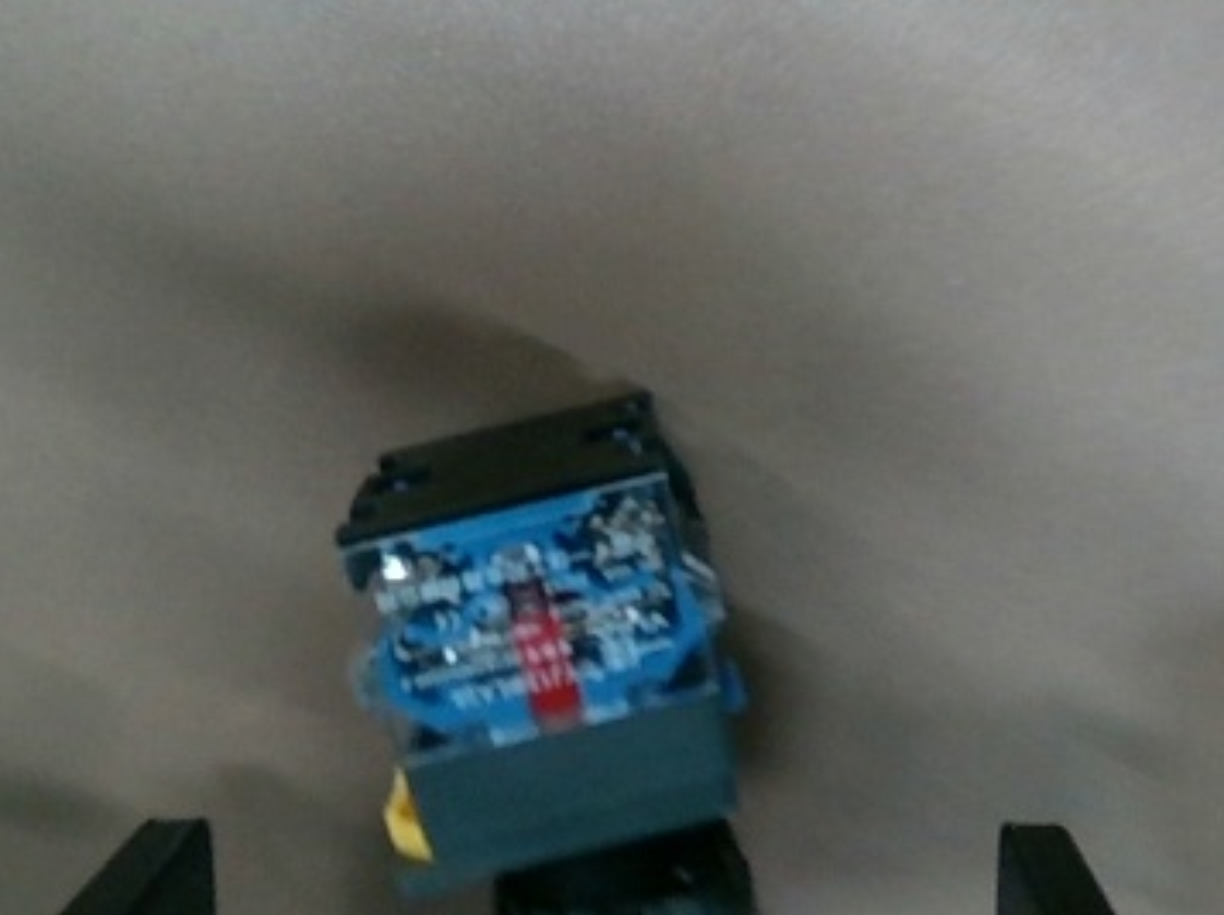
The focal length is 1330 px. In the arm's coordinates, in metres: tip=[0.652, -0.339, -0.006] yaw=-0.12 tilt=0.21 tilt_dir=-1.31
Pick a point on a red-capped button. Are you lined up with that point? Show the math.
Red-capped button: at (553, 800)
Where the gripper would land: (609, 852)
Error right in the image ≈ -0.007 m
Error up in the image ≈ 0.013 m
Image right, in the arm's axes = (cos(yaw), sin(yaw)) = (cos(-0.12), sin(-0.12)) = (0.993, -0.120)
Image up, in the arm's axes = (-sin(yaw), cos(yaw)) = (0.120, 0.993)
Move = error right × image right + error up × image up = -0.007 × (0.993, -0.120) + 0.013 × (0.120, 0.993) = (-0.005, 0.014) m
Target = tip + move = (0.652, -0.339) + (-0.005, 0.014) = (0.647, -0.325) m
Length of the move = √((-0.005)² + 0.014²) = 0.015 m
Lined up (within 0.02 m)? 0.015 < 0.02, so yes
